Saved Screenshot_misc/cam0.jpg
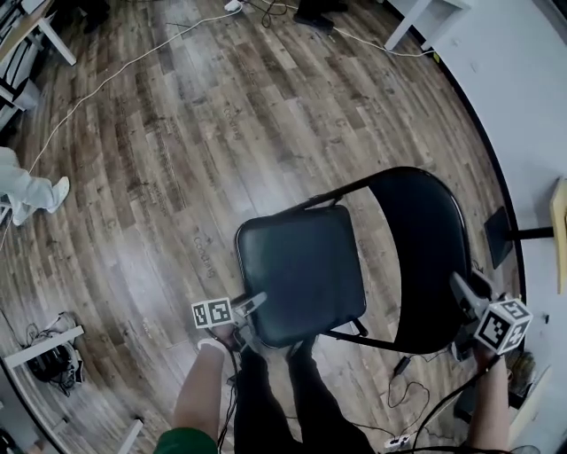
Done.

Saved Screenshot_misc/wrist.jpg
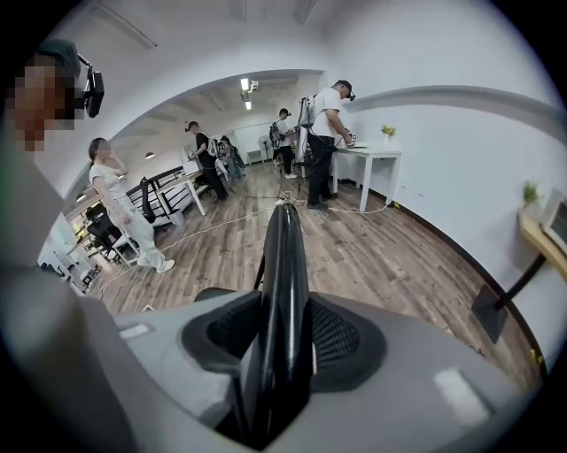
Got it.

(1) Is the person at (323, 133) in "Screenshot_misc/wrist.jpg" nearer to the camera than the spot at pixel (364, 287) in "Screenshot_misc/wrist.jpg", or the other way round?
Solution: The spot at pixel (364, 287) in "Screenshot_misc/wrist.jpg" is nearer the lens.
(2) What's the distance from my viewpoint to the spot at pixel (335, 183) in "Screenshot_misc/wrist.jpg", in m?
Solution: Depth: 2.16m.
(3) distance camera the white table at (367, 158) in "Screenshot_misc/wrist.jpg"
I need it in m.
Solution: Depth: 1.24m.
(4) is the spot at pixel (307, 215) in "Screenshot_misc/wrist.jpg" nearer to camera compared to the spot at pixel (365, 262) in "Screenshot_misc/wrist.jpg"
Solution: No.
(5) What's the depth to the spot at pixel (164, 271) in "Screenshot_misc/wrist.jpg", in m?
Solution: 1.25m from the camera.
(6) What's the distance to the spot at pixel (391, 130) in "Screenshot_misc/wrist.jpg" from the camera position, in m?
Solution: 1.20m, roughly.
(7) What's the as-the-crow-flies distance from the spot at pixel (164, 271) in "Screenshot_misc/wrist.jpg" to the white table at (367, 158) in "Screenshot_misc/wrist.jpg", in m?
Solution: It's about 2.72m.
